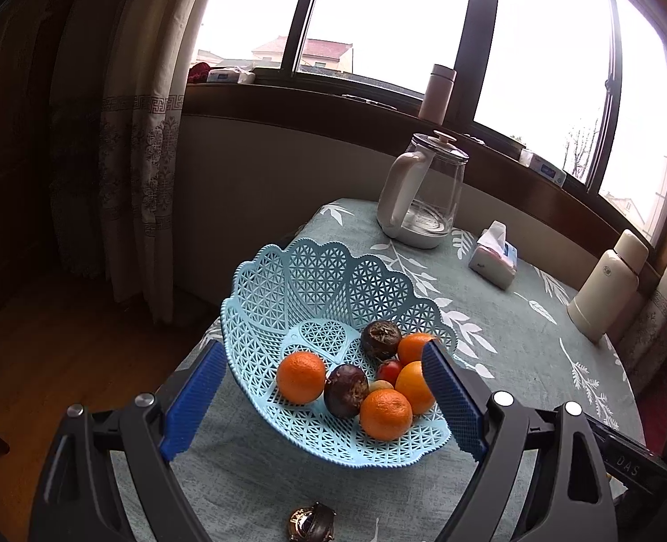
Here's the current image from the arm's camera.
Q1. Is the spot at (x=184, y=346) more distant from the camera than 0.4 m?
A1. yes

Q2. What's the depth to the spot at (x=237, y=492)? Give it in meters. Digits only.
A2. 0.126

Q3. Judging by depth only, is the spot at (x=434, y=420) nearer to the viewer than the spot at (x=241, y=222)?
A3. yes

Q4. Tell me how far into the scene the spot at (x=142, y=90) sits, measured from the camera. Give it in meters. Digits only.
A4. 0.548

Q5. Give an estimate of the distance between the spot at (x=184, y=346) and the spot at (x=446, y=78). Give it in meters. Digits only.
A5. 1.241

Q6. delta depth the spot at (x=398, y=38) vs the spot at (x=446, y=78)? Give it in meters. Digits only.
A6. 0.076

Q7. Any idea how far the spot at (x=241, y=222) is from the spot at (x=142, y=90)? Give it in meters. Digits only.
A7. 0.563

